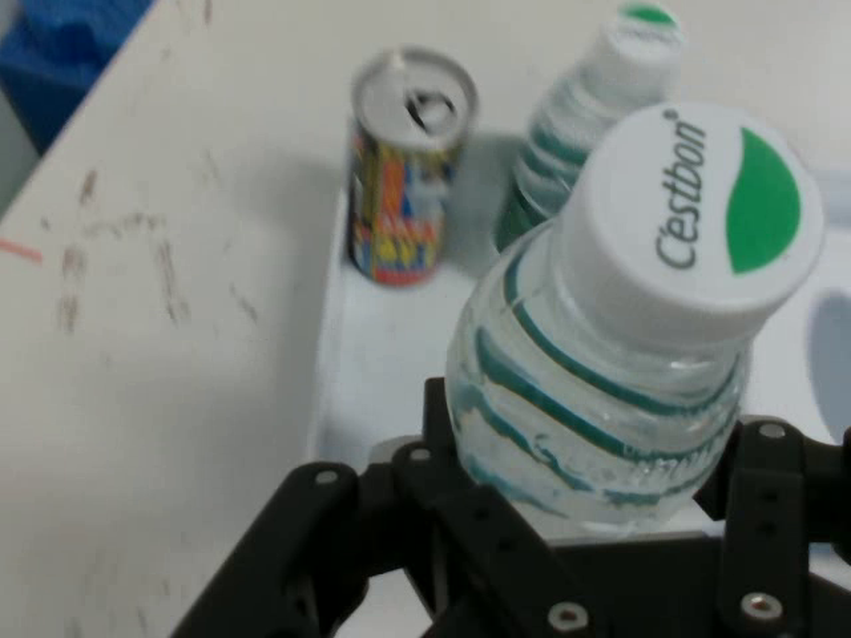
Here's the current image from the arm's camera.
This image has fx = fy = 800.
### I need the width of the can. Measure in centimetres.
4.6

